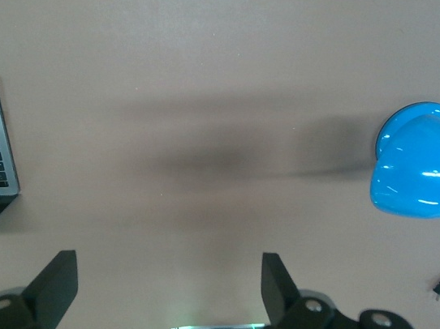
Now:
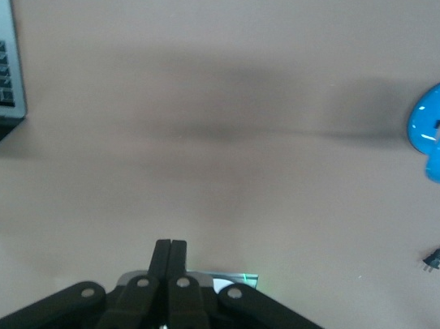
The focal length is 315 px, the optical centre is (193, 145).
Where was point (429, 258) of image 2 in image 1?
[439, 286]
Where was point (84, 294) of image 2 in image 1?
on the gripper
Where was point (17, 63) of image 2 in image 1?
[7, 147]
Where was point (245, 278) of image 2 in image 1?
[254, 328]
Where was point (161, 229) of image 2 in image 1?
[158, 288]
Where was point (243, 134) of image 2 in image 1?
[220, 184]
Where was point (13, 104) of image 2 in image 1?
[6, 184]
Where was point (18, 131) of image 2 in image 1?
[12, 208]
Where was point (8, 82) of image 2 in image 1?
[1, 164]
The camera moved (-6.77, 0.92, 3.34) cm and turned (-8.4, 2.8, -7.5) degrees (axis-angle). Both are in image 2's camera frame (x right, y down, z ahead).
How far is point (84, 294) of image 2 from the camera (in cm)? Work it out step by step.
Match in image 1: it moves with the camera, so can't triangulate
Estimated depth ~ 10.7 cm
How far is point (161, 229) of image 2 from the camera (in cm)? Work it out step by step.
Match in image 1: (158, 288)
Lens distortion: small
Without the rotation = (158, 288) rotated by (8.4, -2.8, 7.5) degrees = (130, 230)
Shift in x = 130 - 161 = -31 px
Pixels from centre = 130 - 193 = -63 px
Depth = (focal length * move right - pixels from centre * move ahead) / shift = (315 * (-6.77) - (-63) * 3.34) / (-31) = (-2132.55 - (-210.42)) / (-31) = -1922.13 / (-31) = 62.0 cm
